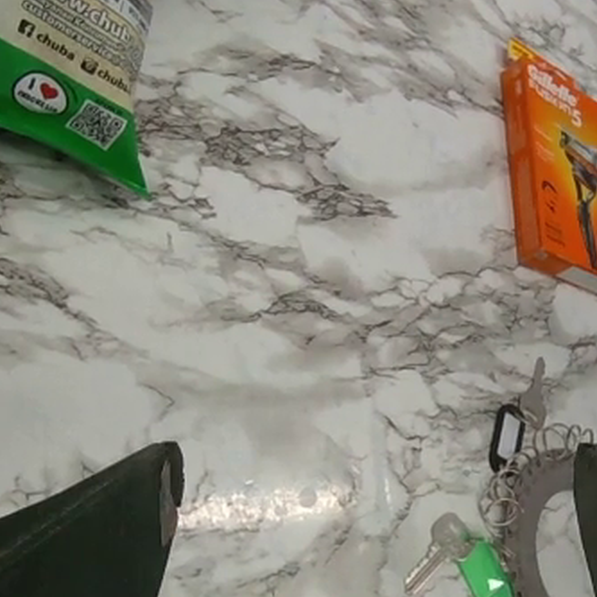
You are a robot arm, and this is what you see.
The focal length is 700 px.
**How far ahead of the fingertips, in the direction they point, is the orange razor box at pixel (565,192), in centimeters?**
about 36 centimeters

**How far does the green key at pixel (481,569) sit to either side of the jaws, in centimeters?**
right 5 centimeters

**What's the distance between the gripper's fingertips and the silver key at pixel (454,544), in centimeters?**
about 25 centimeters

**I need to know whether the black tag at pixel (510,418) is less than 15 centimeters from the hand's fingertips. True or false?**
false

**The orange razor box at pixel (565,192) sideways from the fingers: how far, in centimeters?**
right 13 centimeters

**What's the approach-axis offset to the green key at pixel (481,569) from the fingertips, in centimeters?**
about 8 centimeters

